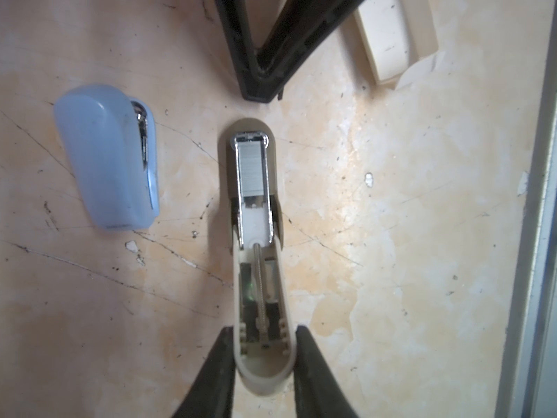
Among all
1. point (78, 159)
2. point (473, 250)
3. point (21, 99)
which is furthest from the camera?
point (473, 250)

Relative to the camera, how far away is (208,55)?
0.123 meters

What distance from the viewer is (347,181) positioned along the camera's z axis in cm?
14.3

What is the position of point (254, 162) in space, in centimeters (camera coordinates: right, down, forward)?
(-1.2, -2.2, 11.8)

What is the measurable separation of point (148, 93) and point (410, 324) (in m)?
0.207

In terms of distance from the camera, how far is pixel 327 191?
14.2cm

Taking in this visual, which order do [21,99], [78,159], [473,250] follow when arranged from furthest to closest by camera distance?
[473,250]
[21,99]
[78,159]

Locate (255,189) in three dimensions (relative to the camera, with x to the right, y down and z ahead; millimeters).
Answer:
(-12, -9, 118)

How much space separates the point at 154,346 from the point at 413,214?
0.579 feet

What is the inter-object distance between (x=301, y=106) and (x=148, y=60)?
0.085 meters

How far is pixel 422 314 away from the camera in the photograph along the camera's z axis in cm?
16.3

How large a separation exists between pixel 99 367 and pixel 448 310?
22.4 cm

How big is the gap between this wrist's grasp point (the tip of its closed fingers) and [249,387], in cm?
1.8

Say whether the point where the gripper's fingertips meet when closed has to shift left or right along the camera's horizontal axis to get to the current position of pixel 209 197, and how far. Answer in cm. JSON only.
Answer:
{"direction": "left", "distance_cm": 3.4}

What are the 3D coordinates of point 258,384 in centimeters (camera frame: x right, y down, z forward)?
(-0.7, 5.2, 7.5)

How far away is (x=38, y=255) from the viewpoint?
123mm

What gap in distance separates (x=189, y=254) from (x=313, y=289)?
0.078 meters

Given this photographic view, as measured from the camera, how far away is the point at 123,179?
0.317 feet

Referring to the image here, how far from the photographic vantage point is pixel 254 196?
4.66 inches

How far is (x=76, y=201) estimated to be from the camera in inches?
4.83

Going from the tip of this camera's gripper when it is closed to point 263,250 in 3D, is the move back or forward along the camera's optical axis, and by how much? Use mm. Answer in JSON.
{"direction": "forward", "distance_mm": 22}

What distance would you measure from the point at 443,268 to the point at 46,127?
245 mm

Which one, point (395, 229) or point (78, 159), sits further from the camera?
point (395, 229)

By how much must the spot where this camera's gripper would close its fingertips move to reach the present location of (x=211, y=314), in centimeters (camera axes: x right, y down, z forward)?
(-3.5, 1.0, 4.8)

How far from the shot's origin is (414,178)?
14.9 centimetres

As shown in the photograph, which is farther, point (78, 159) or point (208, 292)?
point (208, 292)

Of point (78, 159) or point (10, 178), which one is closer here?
point (78, 159)
